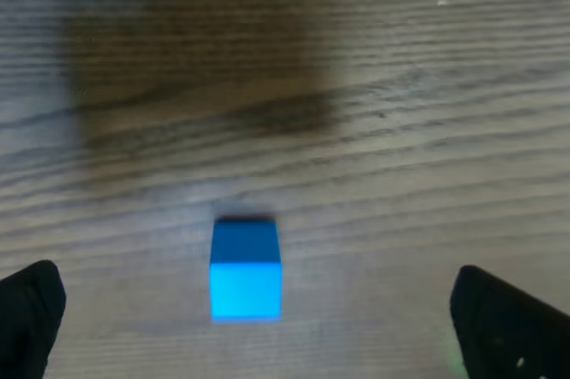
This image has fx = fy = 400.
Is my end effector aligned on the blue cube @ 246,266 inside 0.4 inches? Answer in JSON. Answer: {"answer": false}
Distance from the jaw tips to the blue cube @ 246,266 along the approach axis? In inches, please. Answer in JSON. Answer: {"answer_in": 1.3}
